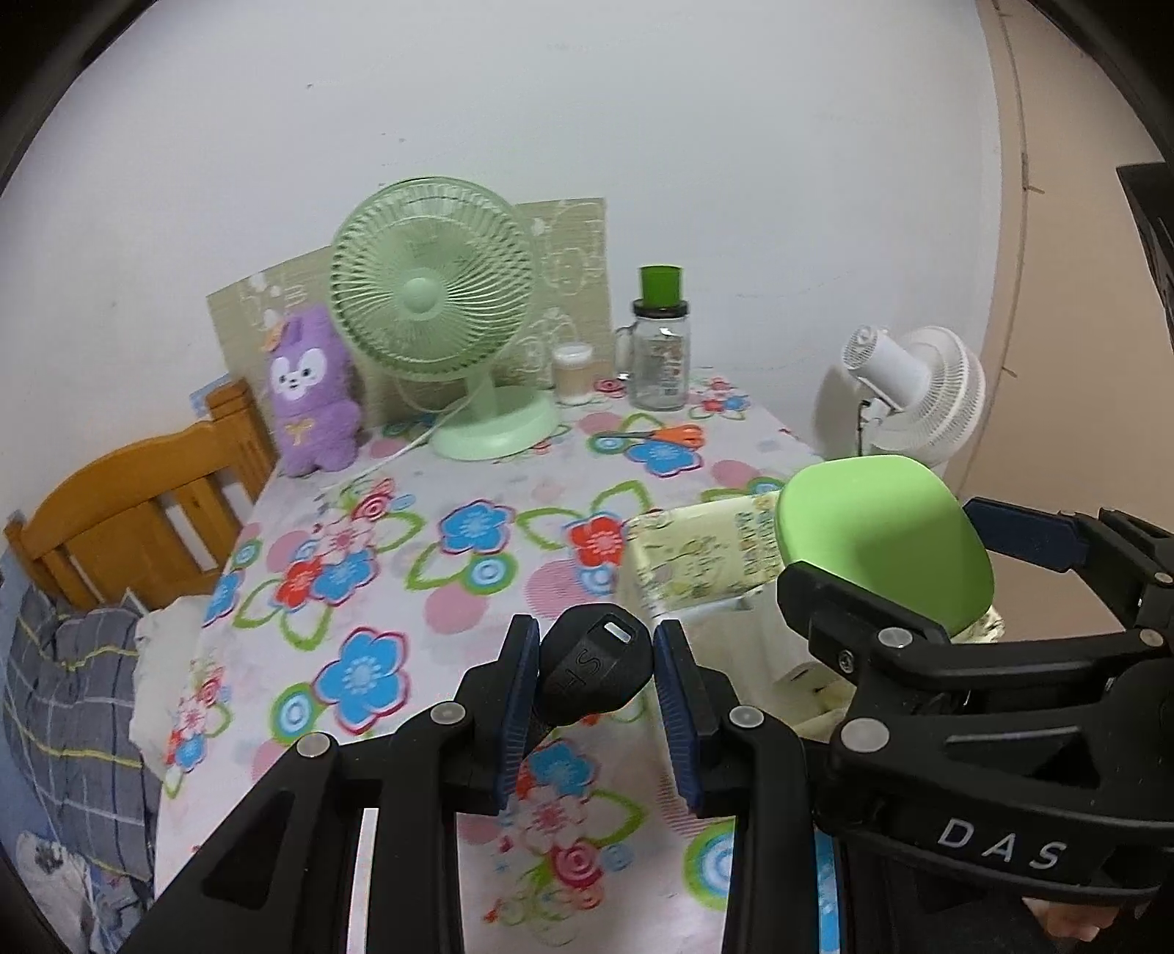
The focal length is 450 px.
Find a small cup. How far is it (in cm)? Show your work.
Pixel: (574, 373)
Edge pixels: (571, 342), (577, 404)
Size in pixels = sqrt((577 - 571)**2 + (404 - 342)**2) = 62 px
Physical size ~ 8.7 cm
Distance = focal length * physical size / size in pixels = 450 * 8.7 / 62 = 63.1 cm
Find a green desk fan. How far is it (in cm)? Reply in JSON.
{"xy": [441, 309], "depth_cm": 36.7}
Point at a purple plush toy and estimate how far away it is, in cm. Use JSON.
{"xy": [312, 401], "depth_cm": 48.1}
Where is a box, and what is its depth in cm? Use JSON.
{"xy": [705, 551], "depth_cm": 28.5}
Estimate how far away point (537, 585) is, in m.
0.362
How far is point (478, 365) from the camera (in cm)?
44.0
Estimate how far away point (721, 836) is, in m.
0.198
